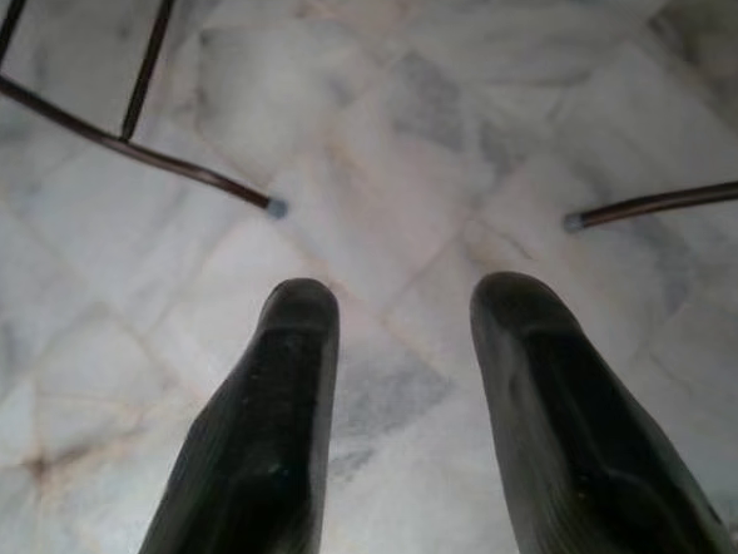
**Question:** Check whether the distance from the camera to the point at (540, 28) is below 50 centimeters.
A. Yes B. No
**Answer:** B

**Question:** In this picture, how far from the camera is the point at (296, 208)?
A. 121 centimeters B. 79 centimeters
**Answer:** B

**Question:** Work out how far the point at (467, 73) is from the camera's viewpoint.
A. 83 centimeters B. 140 centimeters C. 49 centimeters D. 236 centimeters
**Answer:** A

**Question:** Where along the depth axis is the point at (445, 50), counting from the camera?
A. 475 centimeters B. 150 centimeters C. 267 centimeters D. 85 centimeters
**Answer:** D

